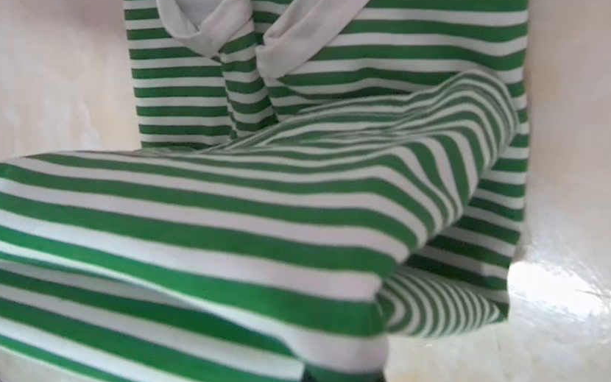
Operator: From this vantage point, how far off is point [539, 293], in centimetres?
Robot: 19.4 cm
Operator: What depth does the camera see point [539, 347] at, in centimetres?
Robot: 20.2 cm
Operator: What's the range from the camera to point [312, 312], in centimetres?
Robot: 9.5 cm
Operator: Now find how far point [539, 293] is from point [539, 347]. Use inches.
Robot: 0.9 in
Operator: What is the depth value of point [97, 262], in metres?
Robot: 0.135 m
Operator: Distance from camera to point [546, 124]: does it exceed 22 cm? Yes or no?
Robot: no
